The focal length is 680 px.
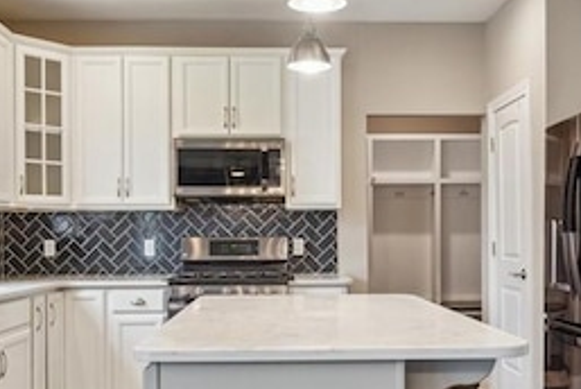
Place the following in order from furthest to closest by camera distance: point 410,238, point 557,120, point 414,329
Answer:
1. point 410,238
2. point 557,120
3. point 414,329

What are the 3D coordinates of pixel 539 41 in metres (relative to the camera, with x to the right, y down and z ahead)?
(1.49, -0.89, 4.27)

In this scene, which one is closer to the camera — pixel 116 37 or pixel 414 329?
pixel 414 329

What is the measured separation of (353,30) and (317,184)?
1.26 m

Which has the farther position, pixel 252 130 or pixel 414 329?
pixel 252 130

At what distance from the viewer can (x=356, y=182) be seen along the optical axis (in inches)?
203

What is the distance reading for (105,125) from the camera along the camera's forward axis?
4805 mm

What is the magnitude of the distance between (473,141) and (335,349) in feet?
18.9

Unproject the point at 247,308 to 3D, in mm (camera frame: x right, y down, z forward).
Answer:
(-163, 437, 2530)

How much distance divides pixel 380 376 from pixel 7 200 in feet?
10.8

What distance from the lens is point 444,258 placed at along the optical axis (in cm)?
683

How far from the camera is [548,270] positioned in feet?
12.9

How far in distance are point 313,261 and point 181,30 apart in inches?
77.5

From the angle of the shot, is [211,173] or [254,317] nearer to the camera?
[254,317]

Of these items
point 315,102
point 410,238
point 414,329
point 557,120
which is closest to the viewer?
point 414,329

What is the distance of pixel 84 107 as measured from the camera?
481 cm

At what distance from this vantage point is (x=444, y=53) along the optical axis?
209 inches

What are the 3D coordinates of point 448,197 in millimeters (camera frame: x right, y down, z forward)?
(1569, 61, 6852)

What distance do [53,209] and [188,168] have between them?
3.25ft

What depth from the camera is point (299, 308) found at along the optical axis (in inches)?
99.3

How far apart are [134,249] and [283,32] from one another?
196 cm

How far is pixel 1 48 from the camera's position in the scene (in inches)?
170

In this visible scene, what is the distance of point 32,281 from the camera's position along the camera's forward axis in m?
4.27
